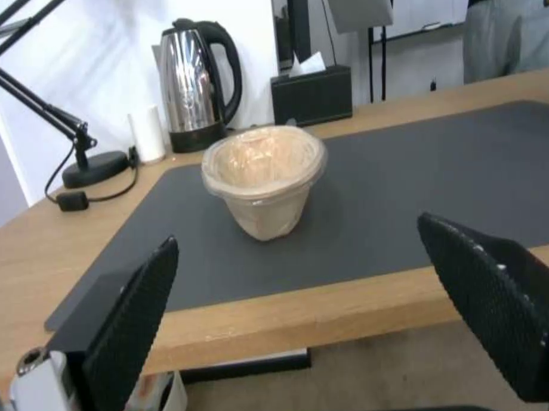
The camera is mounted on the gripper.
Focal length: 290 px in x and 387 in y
Q: Now find how far the spot at pixel (429,13) is from the spot at pixel (298,20). Give it in millimetres.
A: Approximately 2079 mm.
Q: distance camera the spot at pixel (337,58)
Give it in millimetres.
A: Approximately 2789 mm.
Q: depth from camera for the spot at pixel (426,77)
Give it in millimetres.
A: Approximately 2673 mm.
Q: What is the true 3D distance from the spot at pixel (337,58) to the spot at pixel (426,77), in millimetres?
A: Approximately 834 mm.
Q: Quick one: the spot at pixel (298,20) nearer the lens than the spot at pixel (435,314)? Return a boolean.
A: False
Q: Is the spot at pixel (429,13) or the spot at pixel (148,190) the nearer one?
A: The spot at pixel (148,190).
Q: Tell me how far into the scene the spot at pixel (545,308) sits, measured from the camera. Give it in millimetres.
A: Approximately 69 mm.
